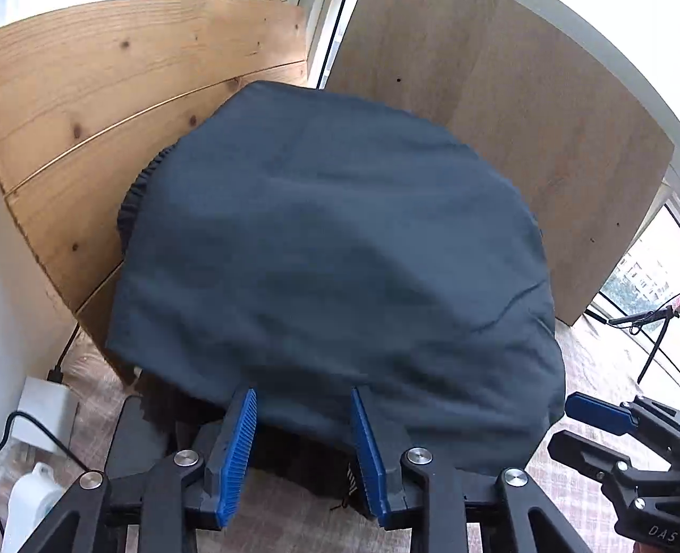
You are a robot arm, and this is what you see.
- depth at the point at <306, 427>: 0.113 m
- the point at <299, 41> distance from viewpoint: 0.387 m
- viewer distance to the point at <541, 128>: 0.357 m
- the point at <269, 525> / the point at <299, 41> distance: 0.572 m
